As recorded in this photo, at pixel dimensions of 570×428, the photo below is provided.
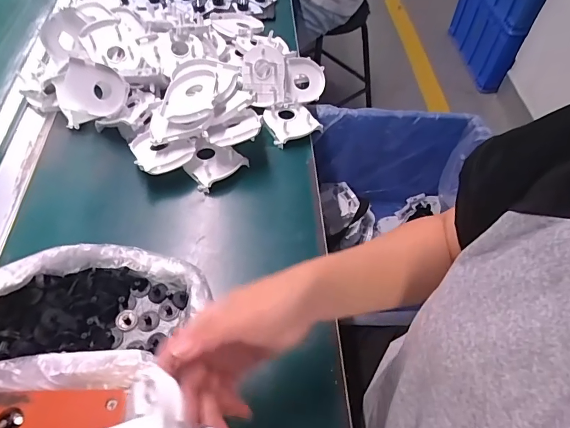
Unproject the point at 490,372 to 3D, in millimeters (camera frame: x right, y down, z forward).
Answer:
(125, 97, 239)

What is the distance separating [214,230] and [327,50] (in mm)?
1290

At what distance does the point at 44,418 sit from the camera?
0.288m

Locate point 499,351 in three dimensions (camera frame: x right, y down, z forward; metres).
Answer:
(0.129, 0.083, 0.236)

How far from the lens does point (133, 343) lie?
386 millimetres

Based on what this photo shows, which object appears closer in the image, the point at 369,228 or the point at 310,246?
the point at 310,246

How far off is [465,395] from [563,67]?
136.7cm

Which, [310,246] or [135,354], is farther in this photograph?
[310,246]

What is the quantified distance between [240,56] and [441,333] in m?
0.513

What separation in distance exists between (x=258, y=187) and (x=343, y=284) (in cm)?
21.6

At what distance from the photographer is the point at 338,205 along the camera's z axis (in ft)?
2.883

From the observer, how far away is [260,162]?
0.528 metres

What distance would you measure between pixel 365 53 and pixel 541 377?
1.335 m

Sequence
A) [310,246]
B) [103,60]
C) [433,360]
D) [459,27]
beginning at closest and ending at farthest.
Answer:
[433,360], [310,246], [103,60], [459,27]

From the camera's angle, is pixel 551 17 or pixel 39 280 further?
pixel 551 17

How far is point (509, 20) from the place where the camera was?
134.4cm

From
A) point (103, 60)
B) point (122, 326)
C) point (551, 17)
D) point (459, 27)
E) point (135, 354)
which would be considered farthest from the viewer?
point (459, 27)

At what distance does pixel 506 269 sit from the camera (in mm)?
246

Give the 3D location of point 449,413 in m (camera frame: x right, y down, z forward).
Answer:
(0.110, 0.134, 0.264)

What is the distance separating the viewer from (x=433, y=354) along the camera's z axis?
10.92 inches

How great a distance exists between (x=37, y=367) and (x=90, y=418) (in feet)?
0.224

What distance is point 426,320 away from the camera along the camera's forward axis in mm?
293

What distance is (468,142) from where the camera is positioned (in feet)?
2.580
